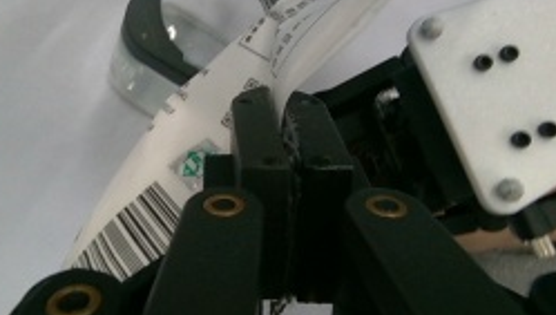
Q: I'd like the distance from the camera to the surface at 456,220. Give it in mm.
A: Its depth is about 181 millimetres.
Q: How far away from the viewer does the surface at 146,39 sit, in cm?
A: Roughly 19.7 centimetres from the viewpoint.
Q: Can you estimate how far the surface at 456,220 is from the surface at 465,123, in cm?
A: I'd say 6.1 centimetres.
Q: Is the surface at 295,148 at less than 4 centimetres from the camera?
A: no
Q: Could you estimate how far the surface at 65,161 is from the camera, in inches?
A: 9.9 inches from the camera.
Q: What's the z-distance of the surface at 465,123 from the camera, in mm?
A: Roughly 130 millimetres from the viewpoint.
